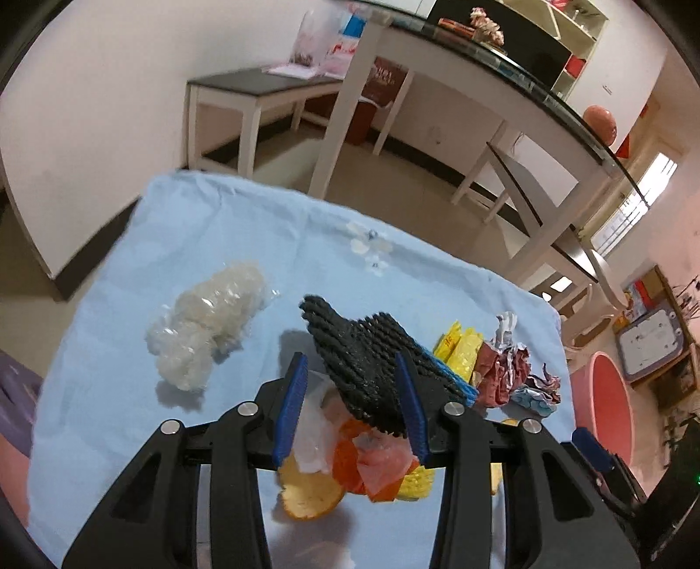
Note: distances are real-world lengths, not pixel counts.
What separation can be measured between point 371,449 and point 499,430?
0.204 ft

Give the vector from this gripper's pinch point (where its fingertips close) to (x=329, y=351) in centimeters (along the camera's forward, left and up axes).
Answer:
(0.1, 1.1, 0.4)

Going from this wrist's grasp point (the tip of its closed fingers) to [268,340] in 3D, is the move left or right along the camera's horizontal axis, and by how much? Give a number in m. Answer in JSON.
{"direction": "left", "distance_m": 0.058}

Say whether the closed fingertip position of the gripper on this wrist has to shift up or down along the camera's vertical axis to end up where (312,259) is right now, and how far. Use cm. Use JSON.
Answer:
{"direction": "up", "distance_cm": 6.0}

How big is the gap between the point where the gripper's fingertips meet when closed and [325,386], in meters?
0.020

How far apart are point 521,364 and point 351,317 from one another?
162mm

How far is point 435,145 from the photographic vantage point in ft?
5.041

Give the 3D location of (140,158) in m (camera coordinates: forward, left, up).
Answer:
(0.587, 0.674, 0.414)

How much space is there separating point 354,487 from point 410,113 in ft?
6.008

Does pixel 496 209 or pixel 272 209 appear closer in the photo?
pixel 272 209

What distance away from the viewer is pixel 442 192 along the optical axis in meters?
1.537

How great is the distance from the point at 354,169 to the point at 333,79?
520mm

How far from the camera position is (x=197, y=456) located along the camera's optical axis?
0.060 m

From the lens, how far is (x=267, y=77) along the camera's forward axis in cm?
71.8

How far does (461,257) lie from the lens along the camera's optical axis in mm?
1204

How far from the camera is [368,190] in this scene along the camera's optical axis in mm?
1276

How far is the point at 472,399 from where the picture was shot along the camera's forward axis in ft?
0.531

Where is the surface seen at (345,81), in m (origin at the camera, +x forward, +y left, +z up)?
(0.467, 0.012, 0.457)

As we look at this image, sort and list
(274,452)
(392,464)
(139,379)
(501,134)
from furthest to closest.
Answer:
(501,134), (139,379), (392,464), (274,452)

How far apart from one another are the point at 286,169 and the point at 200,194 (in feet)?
3.562

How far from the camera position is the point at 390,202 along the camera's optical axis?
127.0 centimetres

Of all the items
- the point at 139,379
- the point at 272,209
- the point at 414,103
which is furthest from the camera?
the point at 414,103

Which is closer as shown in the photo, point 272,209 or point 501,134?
point 272,209

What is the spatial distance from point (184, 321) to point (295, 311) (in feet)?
0.286

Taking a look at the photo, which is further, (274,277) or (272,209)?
(272,209)

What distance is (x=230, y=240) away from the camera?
0.703 ft

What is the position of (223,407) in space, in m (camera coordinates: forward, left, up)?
(0.146, 0.081, -0.076)
